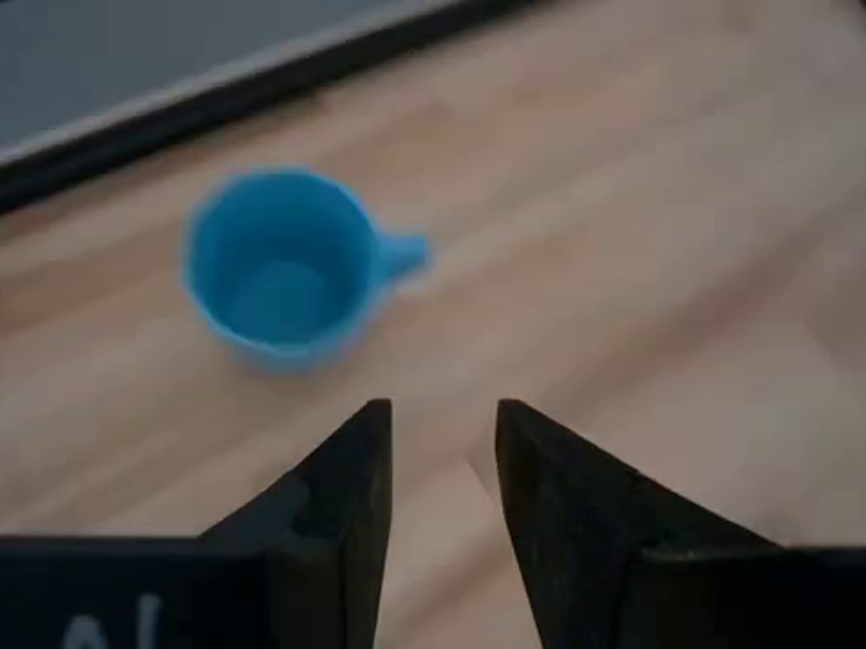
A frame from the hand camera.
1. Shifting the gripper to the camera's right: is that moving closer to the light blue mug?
No.
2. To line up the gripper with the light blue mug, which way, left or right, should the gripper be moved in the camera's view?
Left.
